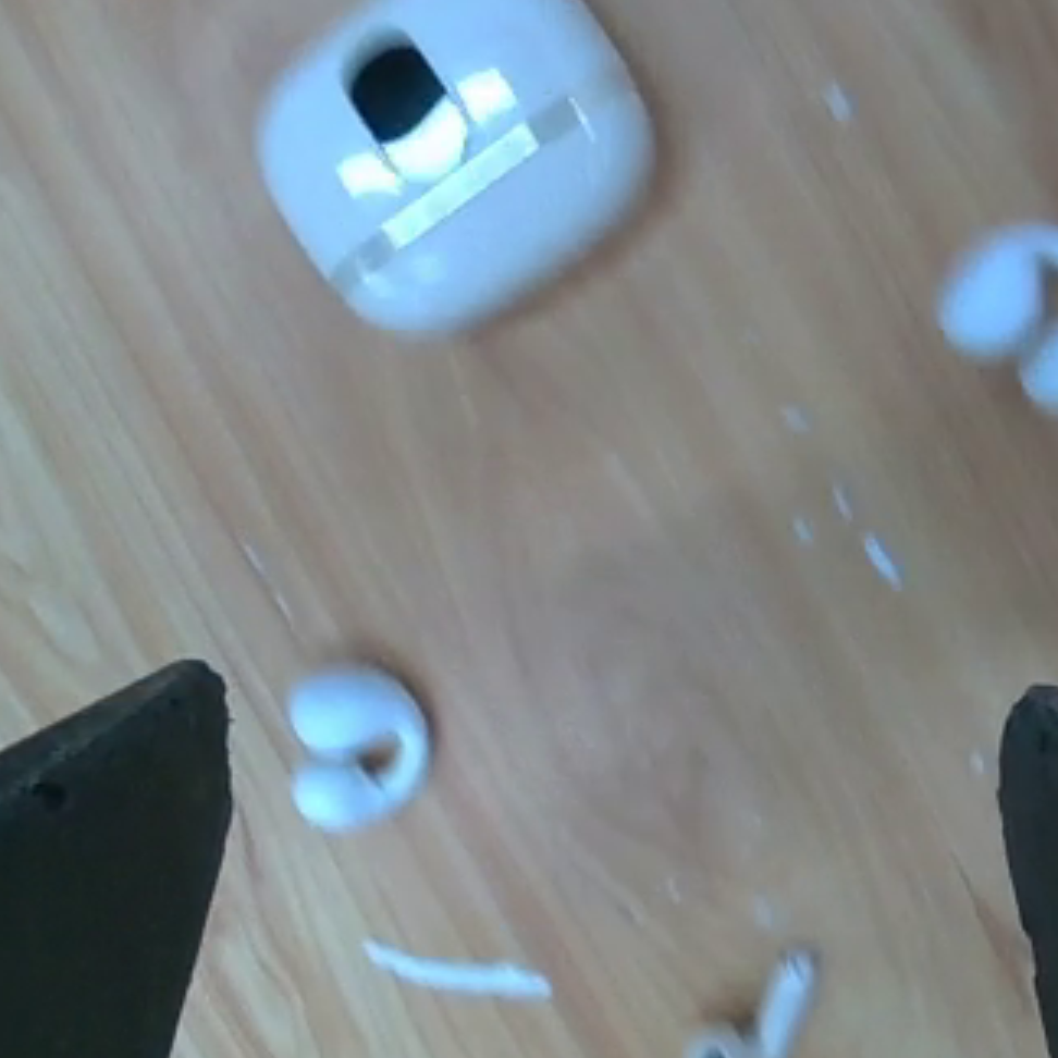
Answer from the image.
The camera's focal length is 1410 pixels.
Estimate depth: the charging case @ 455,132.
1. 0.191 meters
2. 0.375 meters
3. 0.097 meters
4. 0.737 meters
1
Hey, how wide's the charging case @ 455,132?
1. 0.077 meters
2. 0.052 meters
2
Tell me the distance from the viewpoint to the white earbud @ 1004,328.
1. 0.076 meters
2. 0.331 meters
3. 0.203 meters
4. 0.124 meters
3
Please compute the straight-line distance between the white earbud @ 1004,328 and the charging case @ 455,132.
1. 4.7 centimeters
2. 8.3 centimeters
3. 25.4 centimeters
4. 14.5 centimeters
2
